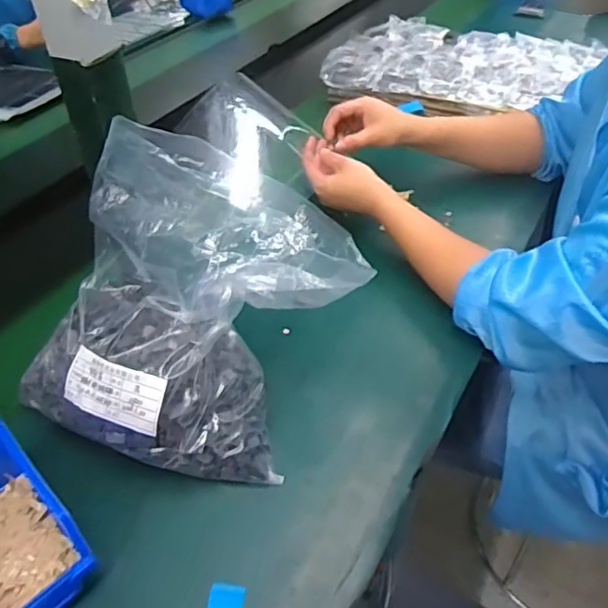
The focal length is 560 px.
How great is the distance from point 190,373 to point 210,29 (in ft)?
4.04

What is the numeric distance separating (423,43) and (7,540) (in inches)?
41.91

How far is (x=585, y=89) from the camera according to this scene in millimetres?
731

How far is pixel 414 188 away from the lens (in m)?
0.86

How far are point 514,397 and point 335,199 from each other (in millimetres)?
348

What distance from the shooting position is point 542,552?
1124 mm

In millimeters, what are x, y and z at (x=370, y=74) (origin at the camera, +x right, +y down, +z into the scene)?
(121, -420, 1004)

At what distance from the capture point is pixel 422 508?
3.968ft

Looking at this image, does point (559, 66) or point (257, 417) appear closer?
point (257, 417)

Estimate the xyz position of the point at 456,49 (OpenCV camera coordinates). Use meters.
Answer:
(0.295, -0.493, 1.064)

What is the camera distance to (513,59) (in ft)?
3.35

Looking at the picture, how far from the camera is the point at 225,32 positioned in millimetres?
1392

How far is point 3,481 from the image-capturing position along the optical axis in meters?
0.49

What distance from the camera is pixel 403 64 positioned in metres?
1.03

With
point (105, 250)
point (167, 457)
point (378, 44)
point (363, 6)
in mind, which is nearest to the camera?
point (167, 457)

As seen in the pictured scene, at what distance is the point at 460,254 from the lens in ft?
2.10

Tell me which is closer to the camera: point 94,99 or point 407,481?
point 94,99

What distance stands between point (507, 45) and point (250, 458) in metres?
0.96

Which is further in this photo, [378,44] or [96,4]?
[378,44]

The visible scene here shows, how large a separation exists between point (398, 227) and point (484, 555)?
0.81 metres

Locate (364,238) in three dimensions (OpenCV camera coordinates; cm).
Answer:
(8.2, -8.9, 75.3)

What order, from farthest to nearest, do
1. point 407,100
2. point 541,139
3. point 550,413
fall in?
point 407,100
point 541,139
point 550,413

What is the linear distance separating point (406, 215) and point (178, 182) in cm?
29.9
